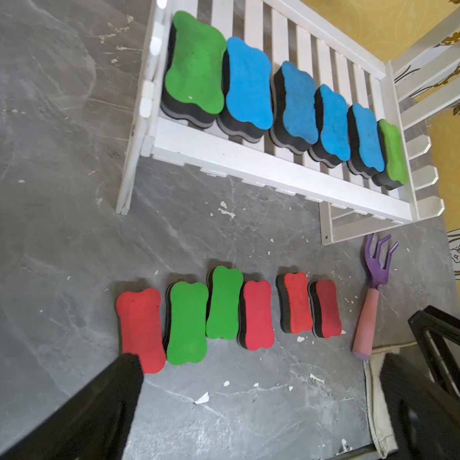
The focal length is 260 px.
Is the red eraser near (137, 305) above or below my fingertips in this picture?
Above.
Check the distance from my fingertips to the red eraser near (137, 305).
180 mm.
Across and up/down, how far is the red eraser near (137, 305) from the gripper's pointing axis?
Left by 110 mm and down by 81 mm.
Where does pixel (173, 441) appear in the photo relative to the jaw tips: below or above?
Below.
